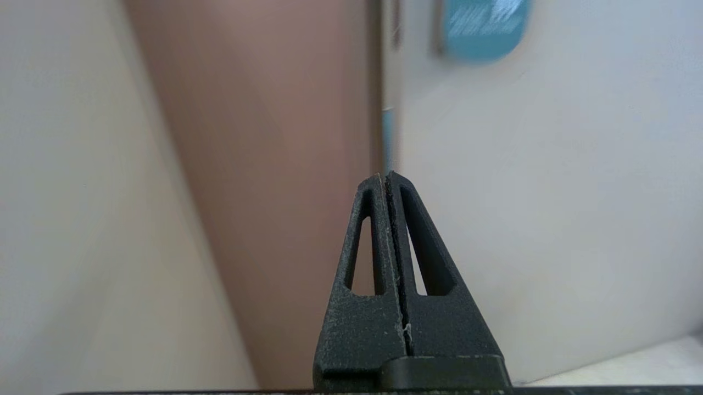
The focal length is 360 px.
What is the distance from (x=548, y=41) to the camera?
42.8 centimetres

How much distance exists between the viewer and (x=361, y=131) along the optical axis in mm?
547

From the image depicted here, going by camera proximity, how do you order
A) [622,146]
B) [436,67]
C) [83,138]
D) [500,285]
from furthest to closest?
[500,285] > [622,146] > [436,67] > [83,138]

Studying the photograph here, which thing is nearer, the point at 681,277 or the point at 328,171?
the point at 328,171

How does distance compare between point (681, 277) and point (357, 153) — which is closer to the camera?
point (357, 153)

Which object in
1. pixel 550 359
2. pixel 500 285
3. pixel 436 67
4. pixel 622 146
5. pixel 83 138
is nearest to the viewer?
pixel 83 138

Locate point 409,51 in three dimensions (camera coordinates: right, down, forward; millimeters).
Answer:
(66, -171, 400)

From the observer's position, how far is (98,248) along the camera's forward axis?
10.79 inches

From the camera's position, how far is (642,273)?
29.60 inches

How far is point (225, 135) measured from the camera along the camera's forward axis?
0.53 metres

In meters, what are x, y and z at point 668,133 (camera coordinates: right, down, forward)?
(0.495, -0.109, 0.550)

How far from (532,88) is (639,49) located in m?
0.15

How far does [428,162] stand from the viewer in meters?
0.48

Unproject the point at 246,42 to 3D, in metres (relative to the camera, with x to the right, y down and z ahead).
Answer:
(-0.140, -0.213, 0.469)

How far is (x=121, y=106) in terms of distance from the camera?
34.1cm

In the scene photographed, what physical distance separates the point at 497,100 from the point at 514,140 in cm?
7.1

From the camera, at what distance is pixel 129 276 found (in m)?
0.31

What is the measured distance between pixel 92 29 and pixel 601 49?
568mm

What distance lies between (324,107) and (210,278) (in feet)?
0.96

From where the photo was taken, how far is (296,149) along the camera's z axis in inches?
21.80

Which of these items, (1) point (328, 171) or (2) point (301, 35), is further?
(1) point (328, 171)

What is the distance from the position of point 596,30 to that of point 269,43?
412 mm

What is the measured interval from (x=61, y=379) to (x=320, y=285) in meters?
0.51
